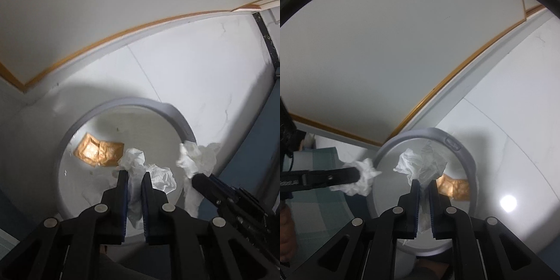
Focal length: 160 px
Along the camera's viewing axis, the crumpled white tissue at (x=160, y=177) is 0.13 metres out.
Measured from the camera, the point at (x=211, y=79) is 0.42 metres away.
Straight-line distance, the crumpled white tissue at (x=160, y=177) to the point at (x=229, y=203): 0.07 metres.
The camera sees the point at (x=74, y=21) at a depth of 0.12 metres.
